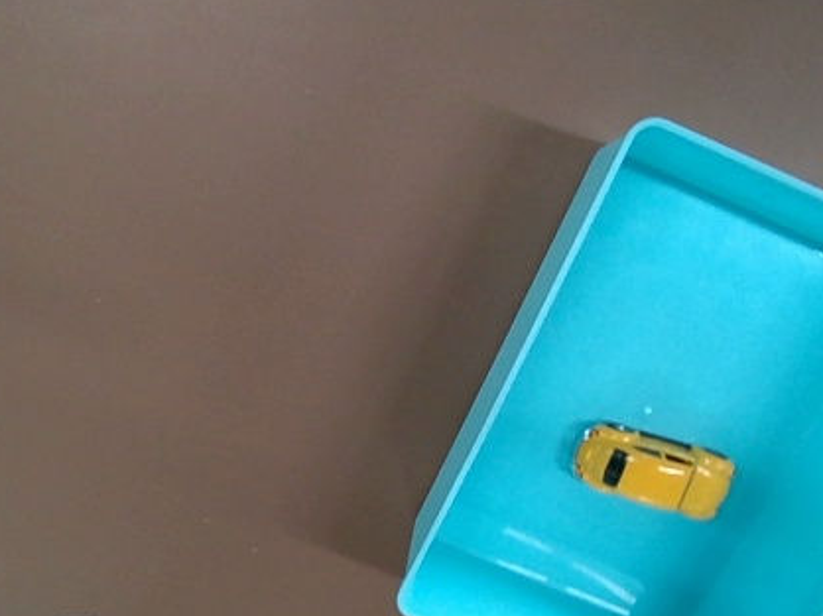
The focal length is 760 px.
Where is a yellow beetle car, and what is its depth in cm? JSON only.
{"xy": [634, 465], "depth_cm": 50.1}
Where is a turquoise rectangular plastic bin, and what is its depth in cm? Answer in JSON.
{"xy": [721, 308], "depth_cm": 50.6}
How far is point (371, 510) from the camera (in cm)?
56.2
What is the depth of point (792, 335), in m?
0.508
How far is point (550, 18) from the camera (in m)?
0.466
